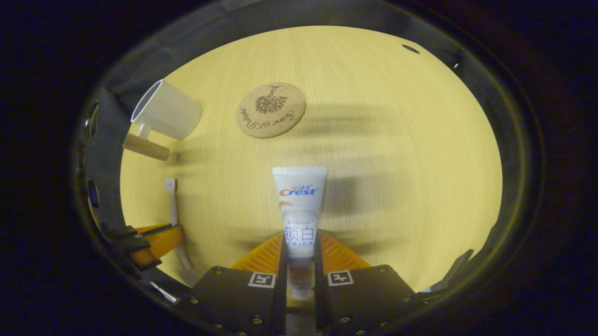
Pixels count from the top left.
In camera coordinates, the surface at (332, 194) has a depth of one hundred forty-eight millimetres.
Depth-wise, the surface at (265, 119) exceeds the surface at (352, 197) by twenty-three millimetres.
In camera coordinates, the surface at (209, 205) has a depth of one hundred sixty-two millimetres.
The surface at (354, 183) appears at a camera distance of one hundred forty-seven millimetres.
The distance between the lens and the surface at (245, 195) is one hundred fifty-nine millimetres.
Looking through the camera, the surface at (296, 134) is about one hundred sixty-two millimetres away.
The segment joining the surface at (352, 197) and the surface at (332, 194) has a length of twenty-one millimetres.
